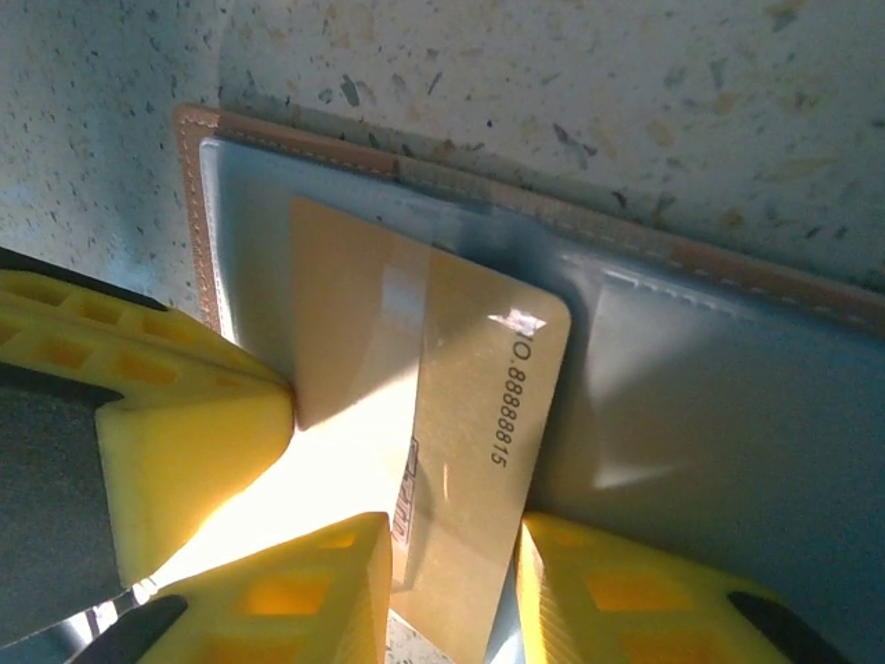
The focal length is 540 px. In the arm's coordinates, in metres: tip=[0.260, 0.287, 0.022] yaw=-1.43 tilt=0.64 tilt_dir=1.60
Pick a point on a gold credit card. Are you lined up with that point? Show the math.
Gold credit card: at (495, 331)
Spot straight below the gripper: (468, 523)
Error right in the image ≈ 0.004 m
Error up in the image ≈ 0.038 m
Image right, in the arm's axes = (cos(yaw), sin(yaw)) = (cos(-1.43), sin(-1.43)) = (0.140, -0.990)
Image up, in the arm's axes = (-sin(yaw), cos(yaw)) = (0.990, 0.140)
Move = error right × image right + error up × image up = 0.004 × (0.140, -0.990) + 0.038 × (0.990, 0.140) = (0.038, 0.001) m
Target = tip + move = (0.260, 0.287) + (0.038, 0.001) = (0.298, 0.288) m
Distance to move = √(0.038² + 0.001²) = 0.038 m
Lined up (within 0.02 m)? 0.038 ≥ 0.02, so no
